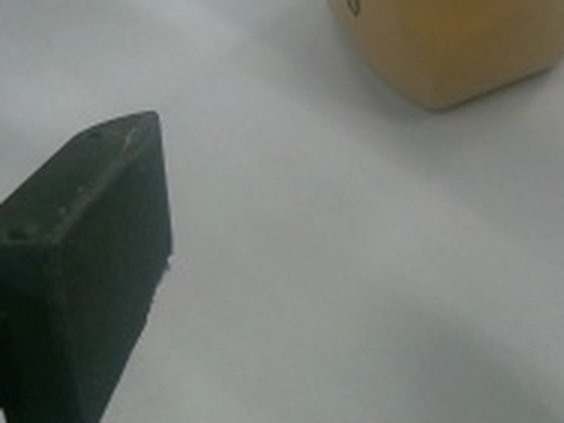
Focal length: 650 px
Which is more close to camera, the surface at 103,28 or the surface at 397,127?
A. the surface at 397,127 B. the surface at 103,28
A
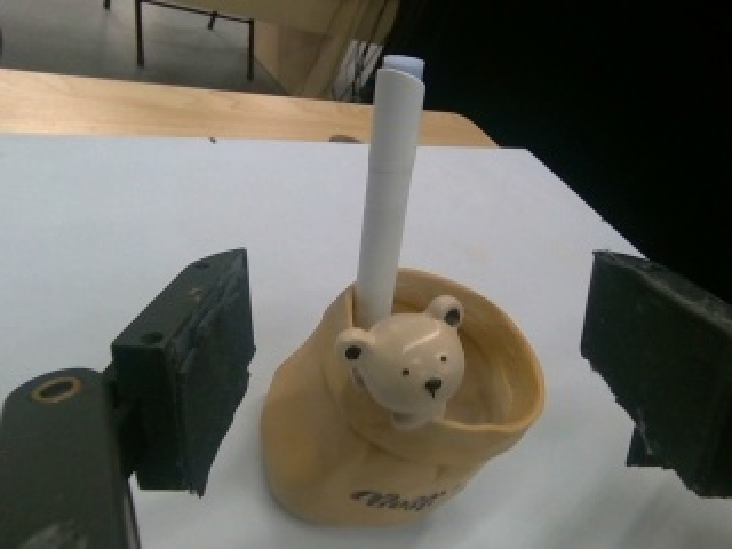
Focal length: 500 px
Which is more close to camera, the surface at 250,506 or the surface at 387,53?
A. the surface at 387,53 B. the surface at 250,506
B
